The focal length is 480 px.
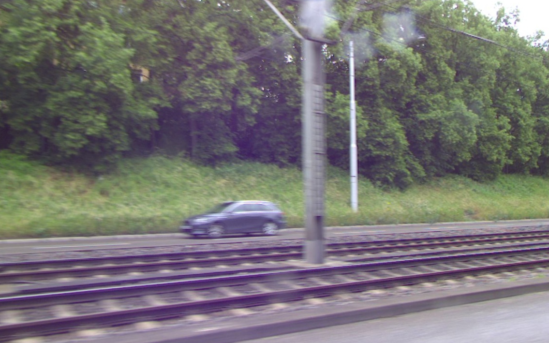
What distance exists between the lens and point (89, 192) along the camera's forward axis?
20.9m

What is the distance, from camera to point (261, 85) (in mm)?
31176

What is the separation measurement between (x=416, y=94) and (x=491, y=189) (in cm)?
1078

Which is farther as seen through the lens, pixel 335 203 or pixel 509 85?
pixel 509 85

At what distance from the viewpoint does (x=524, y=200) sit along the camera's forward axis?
42.7m

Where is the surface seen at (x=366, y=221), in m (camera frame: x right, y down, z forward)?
(5.33, 2.82, 28.12)

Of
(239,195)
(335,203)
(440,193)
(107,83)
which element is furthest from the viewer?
(440,193)

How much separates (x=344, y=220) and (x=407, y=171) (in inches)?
443

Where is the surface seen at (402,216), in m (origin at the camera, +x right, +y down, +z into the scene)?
(7.92, 2.67, 30.20)

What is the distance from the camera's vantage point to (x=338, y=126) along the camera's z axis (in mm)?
30465

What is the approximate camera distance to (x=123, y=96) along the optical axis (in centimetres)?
2206

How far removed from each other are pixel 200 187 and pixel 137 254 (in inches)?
532

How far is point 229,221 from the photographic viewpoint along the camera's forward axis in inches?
744

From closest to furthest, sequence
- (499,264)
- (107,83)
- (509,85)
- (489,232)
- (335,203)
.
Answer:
(499,264) < (489,232) < (107,83) < (335,203) < (509,85)

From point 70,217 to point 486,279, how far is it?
15.4 metres

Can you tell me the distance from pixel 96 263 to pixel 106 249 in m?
1.59

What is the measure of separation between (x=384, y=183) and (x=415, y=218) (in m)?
4.60

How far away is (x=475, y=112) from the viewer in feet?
141

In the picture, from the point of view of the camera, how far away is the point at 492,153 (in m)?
42.1

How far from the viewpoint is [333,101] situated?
30937 millimetres

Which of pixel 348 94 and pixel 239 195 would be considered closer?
pixel 239 195

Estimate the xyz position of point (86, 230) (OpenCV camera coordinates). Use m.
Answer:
(-7.40, 2.23, 18.30)

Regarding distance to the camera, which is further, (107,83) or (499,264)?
(107,83)
